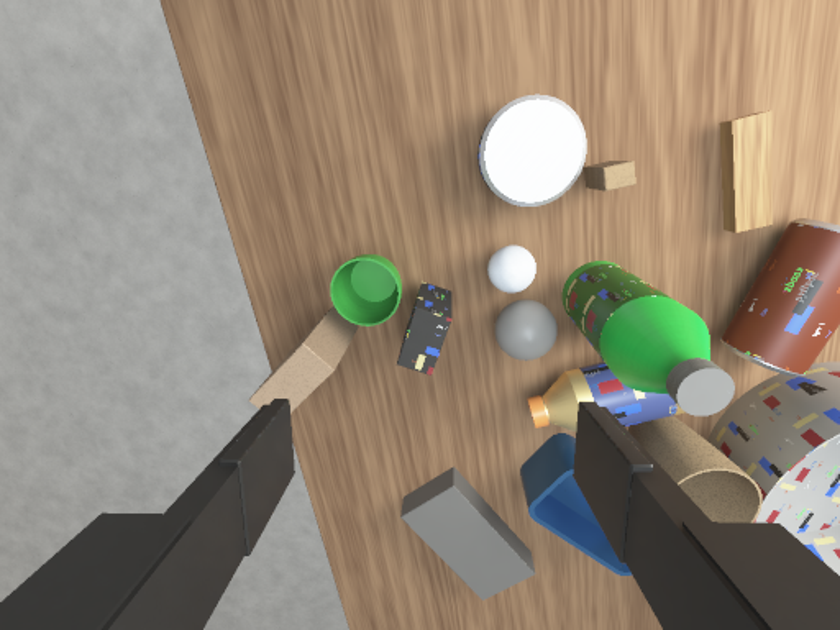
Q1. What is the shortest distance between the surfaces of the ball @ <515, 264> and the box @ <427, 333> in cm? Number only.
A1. 3.9

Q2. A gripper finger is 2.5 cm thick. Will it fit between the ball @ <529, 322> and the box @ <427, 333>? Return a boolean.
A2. True

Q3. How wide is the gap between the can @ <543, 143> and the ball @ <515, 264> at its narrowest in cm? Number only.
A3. 3.5

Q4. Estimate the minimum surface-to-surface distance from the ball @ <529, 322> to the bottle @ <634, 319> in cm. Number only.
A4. 1.4

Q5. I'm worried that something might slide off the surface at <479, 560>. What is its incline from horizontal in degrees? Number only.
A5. 0

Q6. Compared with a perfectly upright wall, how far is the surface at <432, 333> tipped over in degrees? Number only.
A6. 90

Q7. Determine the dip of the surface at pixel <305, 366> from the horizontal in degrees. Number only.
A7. 0

